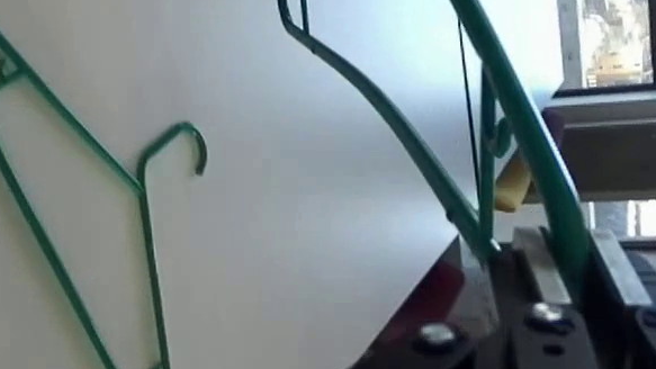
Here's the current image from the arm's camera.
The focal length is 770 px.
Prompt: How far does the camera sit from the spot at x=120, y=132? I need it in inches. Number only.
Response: 27.5

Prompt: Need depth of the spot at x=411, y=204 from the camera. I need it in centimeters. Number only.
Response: 136.7

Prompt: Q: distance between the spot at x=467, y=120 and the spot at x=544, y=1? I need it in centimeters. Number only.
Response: 98.3

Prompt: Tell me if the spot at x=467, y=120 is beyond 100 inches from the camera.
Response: No

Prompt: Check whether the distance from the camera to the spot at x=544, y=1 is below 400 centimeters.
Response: Yes

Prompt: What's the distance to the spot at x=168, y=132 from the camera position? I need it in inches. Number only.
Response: 29.8

